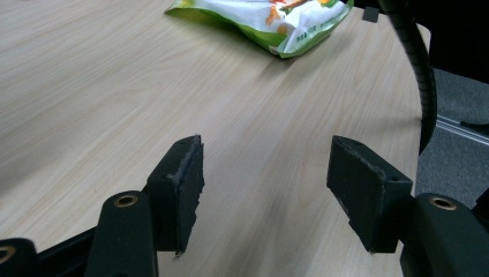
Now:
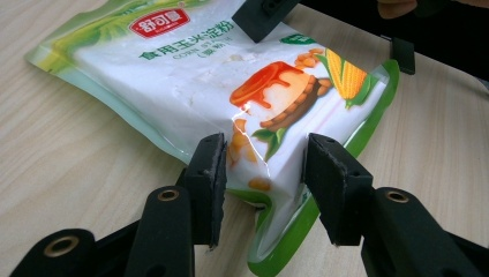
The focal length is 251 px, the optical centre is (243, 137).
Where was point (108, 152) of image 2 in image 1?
[208, 42]
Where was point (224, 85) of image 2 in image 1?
[265, 0]
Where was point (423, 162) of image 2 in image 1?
[378, 57]
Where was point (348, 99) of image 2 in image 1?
[322, 3]
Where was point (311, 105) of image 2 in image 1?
[304, 2]
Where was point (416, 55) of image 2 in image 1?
[380, 15]
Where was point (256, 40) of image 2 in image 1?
out of view
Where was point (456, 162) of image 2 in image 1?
[399, 58]
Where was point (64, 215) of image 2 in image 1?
[192, 59]
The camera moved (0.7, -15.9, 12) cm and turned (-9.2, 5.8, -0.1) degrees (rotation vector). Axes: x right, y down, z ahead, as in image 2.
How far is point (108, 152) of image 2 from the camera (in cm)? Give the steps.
In image 1: (208, 42)
Lens distortion: small
Corrected for the turn = (208, 42) rotated by (9.2, -5.8, 0.1) degrees = (178, -10)
Parallax in y = -10 - 152 = -162 px
Pixels from centre = -10 - 137 = -147 px
Depth = (focal length × move down - pixels from centre × move ahead) / parallax = (251 × (-15.9) - (-147) × 12) / (-162) = (-3990.9 - (-1764)) / (-162) = -2226.9 / (-162) = 13.7 cm
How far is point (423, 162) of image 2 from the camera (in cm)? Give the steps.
In image 1: (378, 57)
Lens distortion: small
Corrected for the turn = (378, 57) rotated by (9.2, -5.8, 0.1) degrees = (355, 15)
Parallax in y = 15 - 162 = -147 px
Pixels from centre = 15 - 137 = -122 px
Depth = (focal length × move down - pixels from centre × move ahead) / parallax = (251 × (-15.9) - (-122) × 12) / (-147) = (-3990.9 - (-1464)) / (-147) = -2526.9 / (-147) = 17.2 cm
